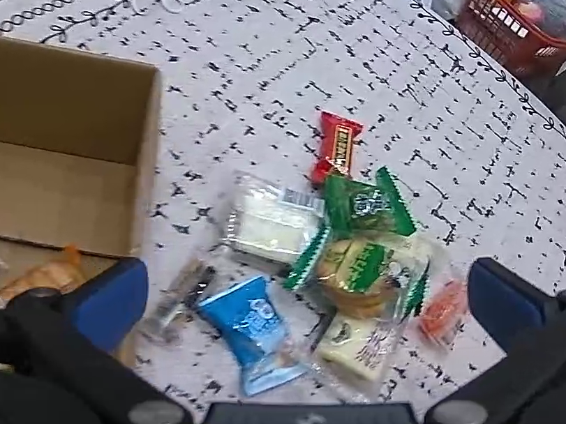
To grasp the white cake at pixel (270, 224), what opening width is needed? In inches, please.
about 2 in

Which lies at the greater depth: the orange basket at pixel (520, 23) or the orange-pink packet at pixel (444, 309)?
the orange basket

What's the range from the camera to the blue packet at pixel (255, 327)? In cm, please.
about 28 cm

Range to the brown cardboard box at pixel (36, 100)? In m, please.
about 0.27 m

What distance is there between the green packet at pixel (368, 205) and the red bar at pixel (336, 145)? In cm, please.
about 7 cm

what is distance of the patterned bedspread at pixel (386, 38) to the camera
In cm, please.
about 51 cm

